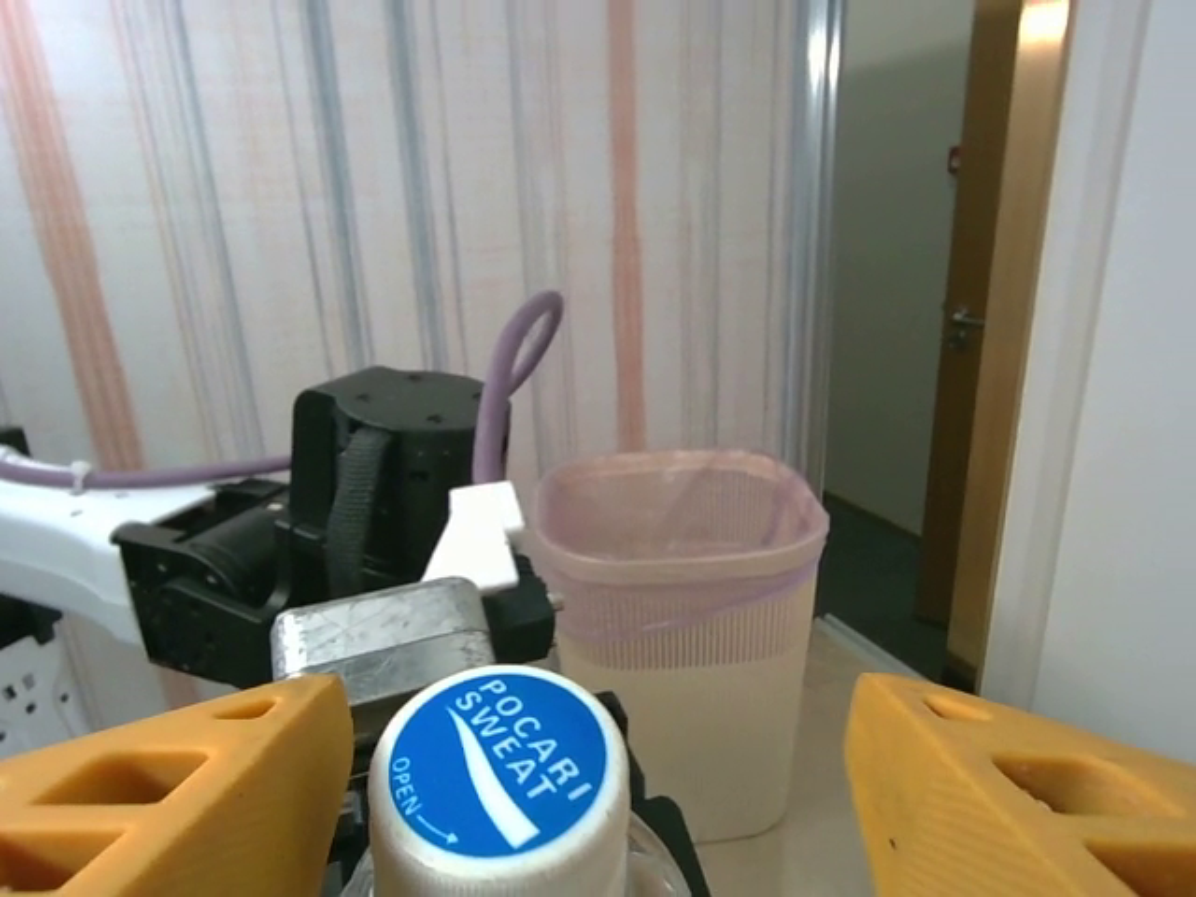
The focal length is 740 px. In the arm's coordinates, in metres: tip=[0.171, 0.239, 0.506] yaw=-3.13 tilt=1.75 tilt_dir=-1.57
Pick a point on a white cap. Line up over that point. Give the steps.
White cap: at (499, 795)
Where the gripper would land: (599, 709)
Offset right in the image: about -0.011 m
Offset up in the image: about -0.012 m
Image right, in the arm's axes = (cos(yaw), sin(yaw)) = (cos(-3.13), sin(-3.13)) = (-1.000, -0.012)
Image up, in the arm's axes = (-sin(yaw), cos(yaw)) = (0.012, -1.000)
Move = offset right * image right + offset up * image up = -0.011 * (-1.000, -0.012) + (-0.012) * (0.012, -1.000) = (0.011, 0.012) m
New position = tip + move = (0.171, 0.239) + (0.011, 0.012) = (0.182, 0.251) m
Length of the move = sqrt(0.011^2 + 0.012^2) = 0.016 m
Lined up before the move (within 0.02 m)? 0.016 < 0.02, so yes
